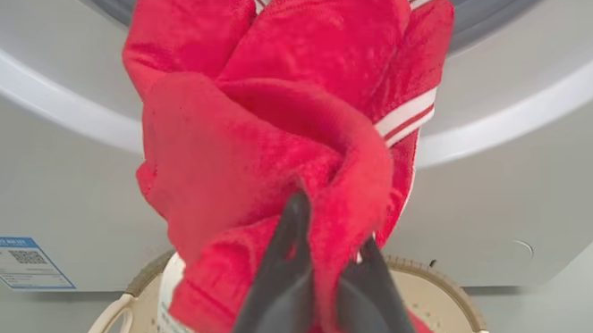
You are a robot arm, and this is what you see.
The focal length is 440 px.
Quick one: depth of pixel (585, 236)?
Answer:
About 38.8 cm
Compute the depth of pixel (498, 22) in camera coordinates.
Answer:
About 22.4 cm
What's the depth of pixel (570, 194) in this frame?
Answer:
About 32.9 cm
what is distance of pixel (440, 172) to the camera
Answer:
About 30.5 cm
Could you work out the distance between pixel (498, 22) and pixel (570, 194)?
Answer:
About 17.9 cm
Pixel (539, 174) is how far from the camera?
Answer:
About 30.7 cm
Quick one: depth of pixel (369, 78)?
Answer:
About 17.8 cm
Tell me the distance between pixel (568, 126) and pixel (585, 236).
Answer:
About 17.9 cm
